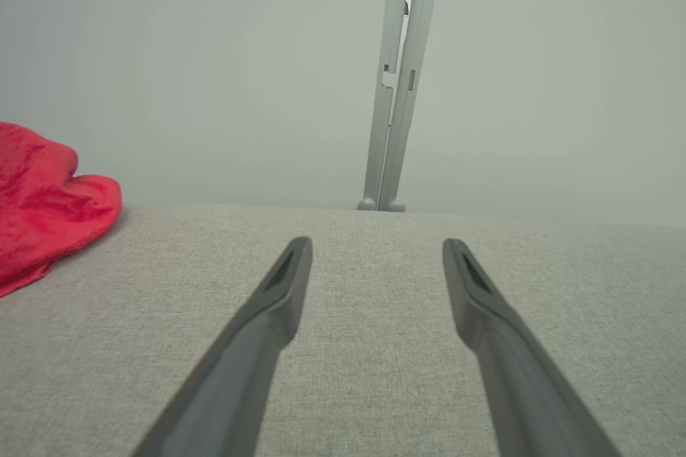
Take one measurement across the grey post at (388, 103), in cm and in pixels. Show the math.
Real size ≈ 7.6 cm
Edges: (374, 102), (414, 107)
Size in pixels = √((414 - 374)² + (107 - 102)²) = 40 px
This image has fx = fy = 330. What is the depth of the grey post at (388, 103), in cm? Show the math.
Distance from the camera = focal length · real size / size in pixels = 330 · 7.6 / 40 = 62.7 cm
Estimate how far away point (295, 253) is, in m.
0.10
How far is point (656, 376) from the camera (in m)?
0.21
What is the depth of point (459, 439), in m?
0.17
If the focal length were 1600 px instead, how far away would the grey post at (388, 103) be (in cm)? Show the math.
Distance from the camera = focal length · real size / size in pixels = 1600 · 7.6 / 40 = 304.0 cm
